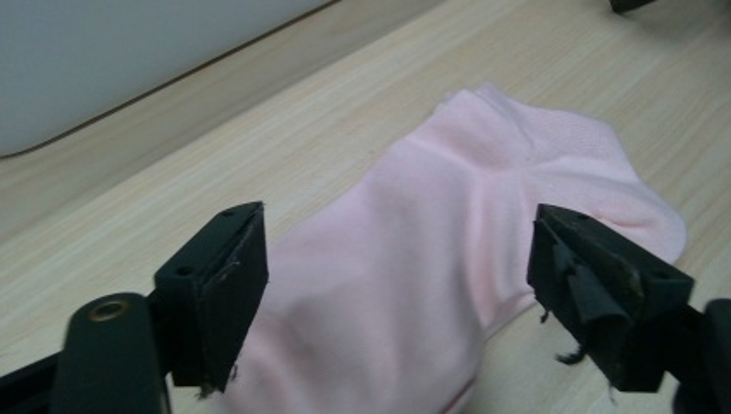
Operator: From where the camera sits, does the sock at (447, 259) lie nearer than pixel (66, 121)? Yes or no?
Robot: Yes.
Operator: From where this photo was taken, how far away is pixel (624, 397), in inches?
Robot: About 4.5 inches.
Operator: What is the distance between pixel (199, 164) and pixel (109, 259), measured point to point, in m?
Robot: About 0.051 metres.
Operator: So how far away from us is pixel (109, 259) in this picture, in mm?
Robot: About 141 millimetres.
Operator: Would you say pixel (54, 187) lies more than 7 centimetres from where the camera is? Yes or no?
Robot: Yes.
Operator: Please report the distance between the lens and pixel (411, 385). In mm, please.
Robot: About 120 millimetres.
